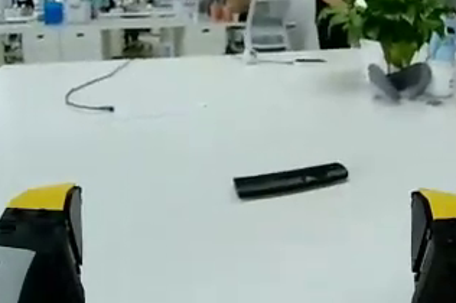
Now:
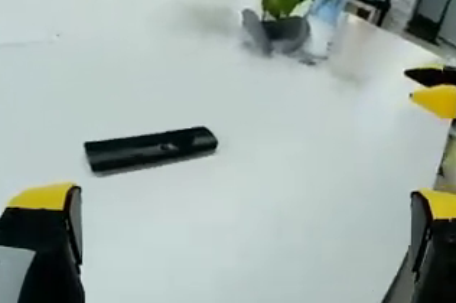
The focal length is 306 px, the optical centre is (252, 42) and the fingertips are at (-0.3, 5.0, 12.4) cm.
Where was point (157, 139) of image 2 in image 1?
[296, 173]
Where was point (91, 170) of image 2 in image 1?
[238, 198]
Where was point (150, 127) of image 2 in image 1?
[291, 166]
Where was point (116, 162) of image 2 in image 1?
[260, 191]
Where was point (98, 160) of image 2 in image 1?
[245, 190]
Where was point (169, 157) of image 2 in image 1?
[307, 186]
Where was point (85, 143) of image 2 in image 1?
[234, 179]
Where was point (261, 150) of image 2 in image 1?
[390, 177]
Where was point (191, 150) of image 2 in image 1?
[325, 180]
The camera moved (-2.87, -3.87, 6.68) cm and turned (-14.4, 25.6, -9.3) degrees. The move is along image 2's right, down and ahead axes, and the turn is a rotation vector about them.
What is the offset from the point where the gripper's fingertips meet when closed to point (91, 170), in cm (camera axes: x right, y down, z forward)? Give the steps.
Same point in image 1: (238, 198)
Lens distortion: too large to triangulate
Depth ≈ 24.5 cm
Right of the camera ≈ -15.4 cm
Down from the camera ≈ 12.3 cm
From the fingertips = (right, down, depth) − fingertips = (-15.4, 12.3, 24.5) − (-0.3, 5.0, 12.4) = (-15.1, 7.3, 12.1) cm
Would the fingertips close on that exact spot? no
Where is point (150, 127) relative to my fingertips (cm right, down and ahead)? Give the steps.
Same point in image 1: (291, 166)
Lens distortion: too large to triangulate
Depth ≈ 34.0 cm
Right of the camera ≈ -12.1 cm
Down from the camera ≈ 10.1 cm
From the fingertips = (right, down, depth) − fingertips = (-12.1, 10.1, 34.0) − (-0.3, 5.0, 12.4) = (-11.8, 5.1, 21.6) cm
Would the fingertips close on that exact spot? no
